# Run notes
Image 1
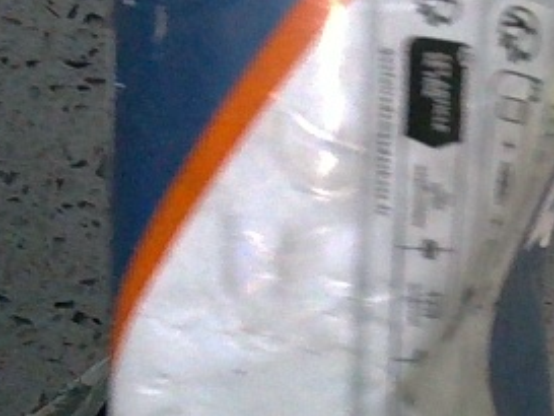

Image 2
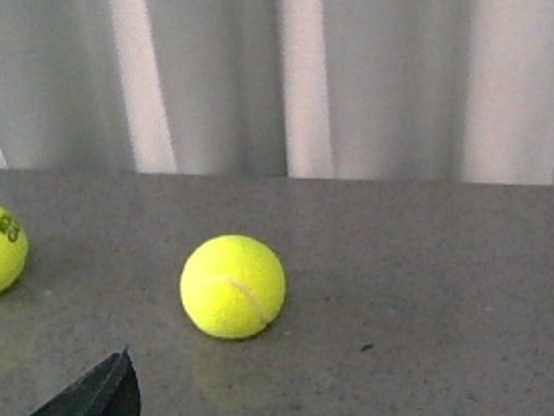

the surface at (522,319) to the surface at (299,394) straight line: 6 inches
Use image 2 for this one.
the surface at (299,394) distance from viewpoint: 19 inches
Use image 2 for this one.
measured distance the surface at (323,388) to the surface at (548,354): 6 inches
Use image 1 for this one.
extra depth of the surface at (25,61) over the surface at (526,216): 2 inches
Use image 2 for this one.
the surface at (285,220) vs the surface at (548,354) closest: the surface at (548,354)
